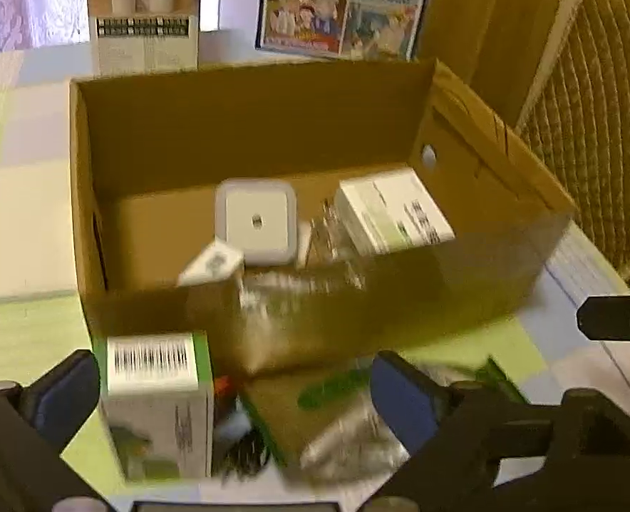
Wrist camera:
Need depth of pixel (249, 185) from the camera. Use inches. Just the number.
16.4
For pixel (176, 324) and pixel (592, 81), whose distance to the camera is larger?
pixel (592, 81)
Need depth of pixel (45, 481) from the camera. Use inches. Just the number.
2.5
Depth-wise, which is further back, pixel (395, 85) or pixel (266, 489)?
pixel (395, 85)
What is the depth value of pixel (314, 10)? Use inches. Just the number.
26.0
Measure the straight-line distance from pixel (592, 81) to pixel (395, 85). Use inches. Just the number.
25.2
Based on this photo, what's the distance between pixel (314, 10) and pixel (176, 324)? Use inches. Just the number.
21.2
